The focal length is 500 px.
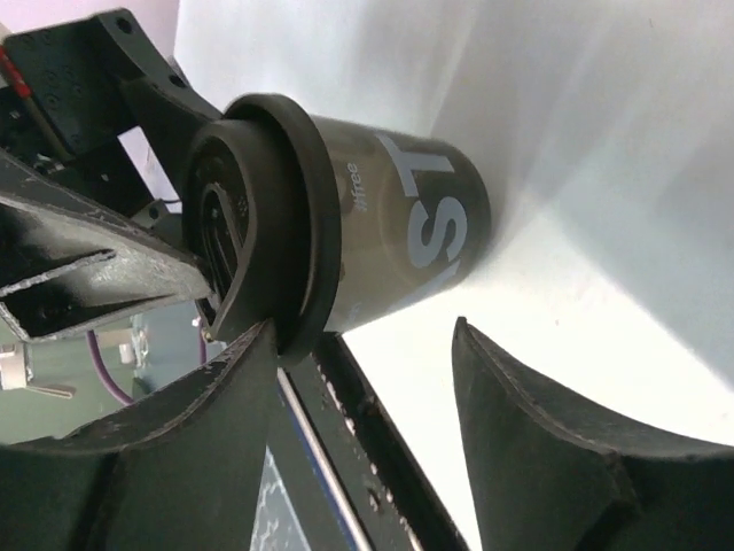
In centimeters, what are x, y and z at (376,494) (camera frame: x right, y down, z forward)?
(0.6, 12.8, 28.9)

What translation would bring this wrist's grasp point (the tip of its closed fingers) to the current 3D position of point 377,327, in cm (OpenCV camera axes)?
(0.6, 1.3, 13.0)

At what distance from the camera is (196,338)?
569 millimetres

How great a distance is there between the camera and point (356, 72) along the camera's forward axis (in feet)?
0.92

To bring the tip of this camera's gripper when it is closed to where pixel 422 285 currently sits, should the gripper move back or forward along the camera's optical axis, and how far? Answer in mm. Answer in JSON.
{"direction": "forward", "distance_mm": 29}

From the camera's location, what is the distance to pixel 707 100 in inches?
5.49

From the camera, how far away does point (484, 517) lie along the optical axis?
108 mm

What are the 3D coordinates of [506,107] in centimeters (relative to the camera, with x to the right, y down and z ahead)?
(5.6, -6.7, 19.7)

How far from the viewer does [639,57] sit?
15.4 centimetres

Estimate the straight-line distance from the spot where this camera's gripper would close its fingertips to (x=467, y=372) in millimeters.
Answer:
36

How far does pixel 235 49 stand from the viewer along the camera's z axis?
0.42 metres

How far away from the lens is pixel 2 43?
0.19 meters

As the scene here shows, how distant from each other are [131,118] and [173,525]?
218mm

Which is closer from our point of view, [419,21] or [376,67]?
[419,21]

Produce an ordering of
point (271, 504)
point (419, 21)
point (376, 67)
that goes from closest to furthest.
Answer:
point (419, 21), point (376, 67), point (271, 504)

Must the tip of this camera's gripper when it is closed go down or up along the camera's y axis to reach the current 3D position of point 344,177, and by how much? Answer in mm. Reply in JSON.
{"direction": "up", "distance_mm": 45}

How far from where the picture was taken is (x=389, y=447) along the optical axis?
0.29m

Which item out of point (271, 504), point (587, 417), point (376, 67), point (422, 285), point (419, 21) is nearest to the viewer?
point (587, 417)

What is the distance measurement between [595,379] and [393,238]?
89 millimetres

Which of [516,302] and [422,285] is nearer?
[422,285]

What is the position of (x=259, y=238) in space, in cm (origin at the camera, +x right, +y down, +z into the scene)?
(-2.9, -1.0, 13.6)

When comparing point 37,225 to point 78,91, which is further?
point 78,91

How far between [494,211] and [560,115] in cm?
4.5

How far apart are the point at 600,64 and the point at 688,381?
0.11 metres

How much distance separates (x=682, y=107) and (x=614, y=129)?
21 millimetres

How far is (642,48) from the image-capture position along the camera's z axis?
153 mm

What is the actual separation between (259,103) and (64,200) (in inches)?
2.89
